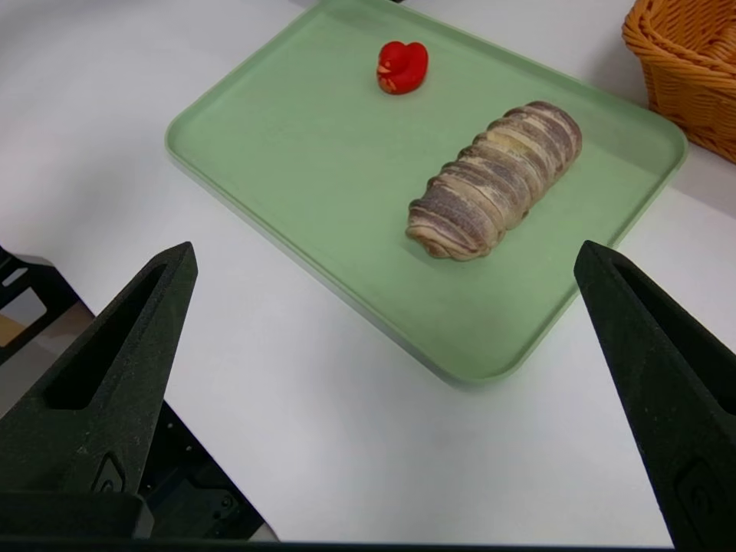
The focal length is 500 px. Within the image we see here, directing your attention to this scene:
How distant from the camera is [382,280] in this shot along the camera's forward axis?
1.223ft

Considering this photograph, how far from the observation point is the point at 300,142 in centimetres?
44.6

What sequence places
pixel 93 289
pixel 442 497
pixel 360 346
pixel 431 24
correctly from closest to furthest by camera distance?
pixel 442 497 → pixel 360 346 → pixel 93 289 → pixel 431 24

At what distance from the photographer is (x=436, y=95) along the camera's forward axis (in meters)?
0.450

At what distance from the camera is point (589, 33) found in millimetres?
466

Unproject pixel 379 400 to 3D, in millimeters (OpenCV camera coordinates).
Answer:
(7, 83, 334)

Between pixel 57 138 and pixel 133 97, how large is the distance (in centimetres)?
8.8

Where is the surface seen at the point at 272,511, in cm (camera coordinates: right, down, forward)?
(-6.0, 14.9, 30.9)

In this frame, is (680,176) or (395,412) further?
(680,176)

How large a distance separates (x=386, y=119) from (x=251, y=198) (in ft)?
0.455

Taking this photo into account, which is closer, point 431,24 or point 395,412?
point 395,412

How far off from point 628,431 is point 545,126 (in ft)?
0.698

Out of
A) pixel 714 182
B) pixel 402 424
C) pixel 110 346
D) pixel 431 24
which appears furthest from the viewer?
pixel 431 24

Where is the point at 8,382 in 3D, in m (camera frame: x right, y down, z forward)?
(-0.370, 0.110, 0.488)

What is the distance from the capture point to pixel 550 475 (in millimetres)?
301

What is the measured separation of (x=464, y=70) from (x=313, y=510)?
0.388 m

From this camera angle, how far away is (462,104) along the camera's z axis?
17.38 inches

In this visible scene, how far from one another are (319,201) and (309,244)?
4.2 cm

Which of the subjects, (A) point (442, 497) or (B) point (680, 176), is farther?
(B) point (680, 176)

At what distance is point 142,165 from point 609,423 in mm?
438

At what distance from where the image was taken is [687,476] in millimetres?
77

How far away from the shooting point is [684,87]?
0.348 m

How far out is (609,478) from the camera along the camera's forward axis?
0.297m
